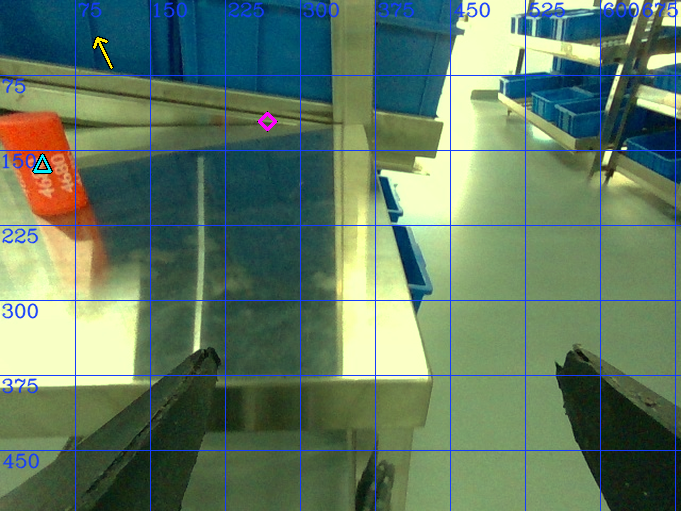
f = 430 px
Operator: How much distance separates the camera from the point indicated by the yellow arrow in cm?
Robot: 74.3 cm
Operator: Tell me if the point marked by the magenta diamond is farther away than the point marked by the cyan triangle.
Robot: yes
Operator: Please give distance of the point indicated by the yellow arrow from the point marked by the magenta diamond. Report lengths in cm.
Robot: 34.5 cm
